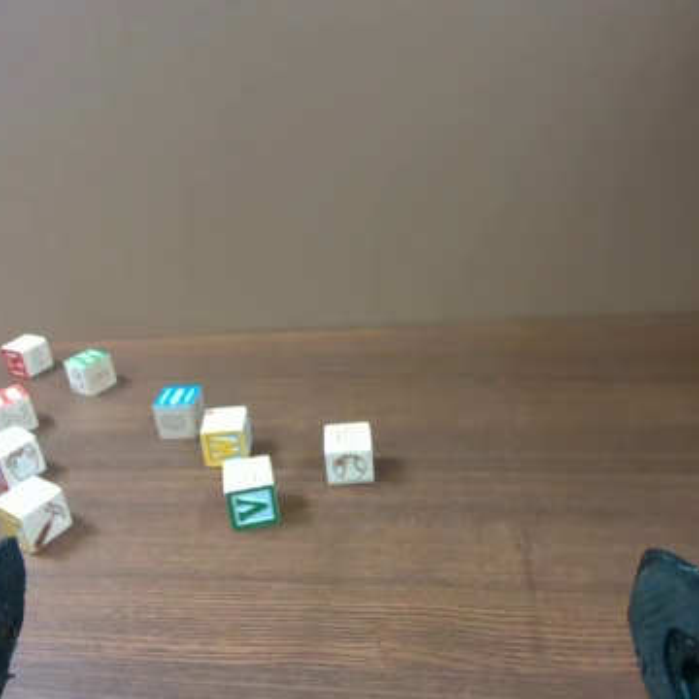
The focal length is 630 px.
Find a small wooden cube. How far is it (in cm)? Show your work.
Position in the image: (30, 507)
Edge pixels: (4, 532), (63, 496)
Span in the image = √((63 − 4)² + (532 − 496)²) = 69 px
Physical span ≈ 3.9 cm
Distance from the camera = focal length × physical span / span in the image = 630 × 3.9 / 69 = 35.6 cm
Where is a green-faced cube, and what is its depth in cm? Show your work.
Position in the image: (249, 492)
Edge pixels: (244, 459), (255, 526)
Span in the image = √((255 − 244)² + (526 − 459)²) = 68 px
Physical span ≈ 4.0 cm
Distance from the camera = focal length × physical span / span in the image = 630 × 4.0 / 68 = 37.1 cm
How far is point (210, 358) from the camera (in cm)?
59.7
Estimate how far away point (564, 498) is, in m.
0.374
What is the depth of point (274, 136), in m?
0.558
